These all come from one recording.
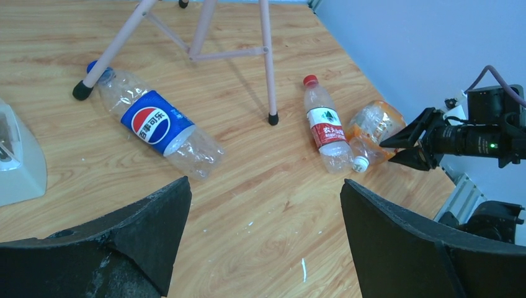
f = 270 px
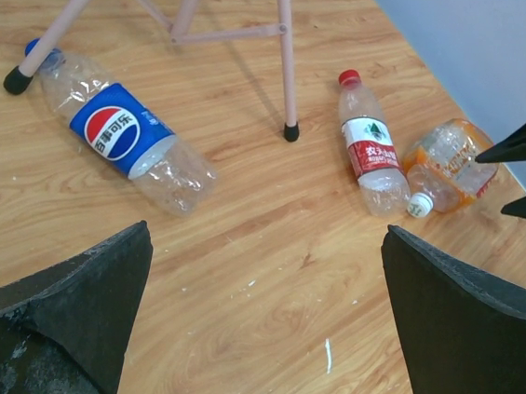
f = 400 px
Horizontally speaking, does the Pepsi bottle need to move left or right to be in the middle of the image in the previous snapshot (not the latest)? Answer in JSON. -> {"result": "right"}
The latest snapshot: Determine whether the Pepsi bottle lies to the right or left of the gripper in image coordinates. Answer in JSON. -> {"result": "left"}
